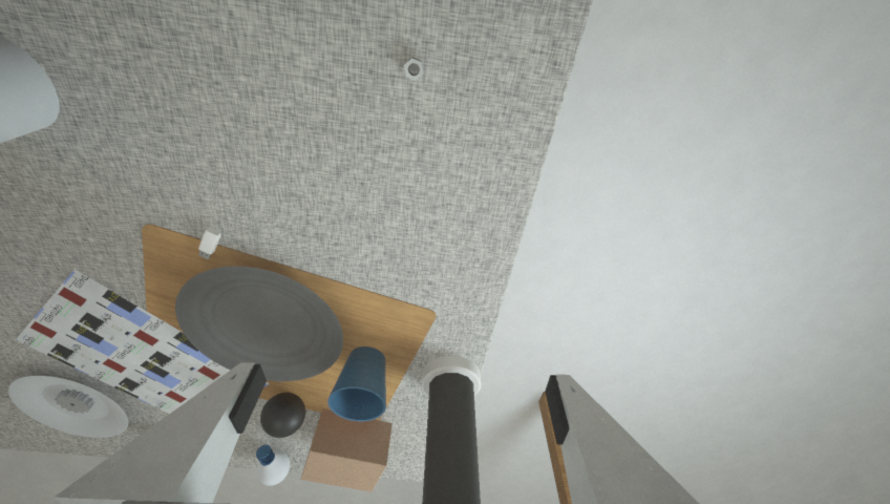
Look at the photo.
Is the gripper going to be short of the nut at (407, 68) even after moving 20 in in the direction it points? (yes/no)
no
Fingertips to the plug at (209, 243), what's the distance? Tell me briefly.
The separation between the fingertips and the plug at (209, 243) measures 16.4 in.
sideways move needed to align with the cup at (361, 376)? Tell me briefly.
The left/right gap between the gripper fingers and the cup at (361, 376) measures 4.0 in left.
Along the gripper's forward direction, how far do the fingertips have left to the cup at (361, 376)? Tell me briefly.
The approach depth from the fingertips to the cup at (361, 376) is about 9.2 in.
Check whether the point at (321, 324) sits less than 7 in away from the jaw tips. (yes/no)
no
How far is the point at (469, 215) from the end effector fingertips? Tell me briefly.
The gap between the jaw tips and the point at (469, 215) is about 12.6 in.
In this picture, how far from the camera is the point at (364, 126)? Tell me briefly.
The depth of the point at (364, 126) is 14.9 in.
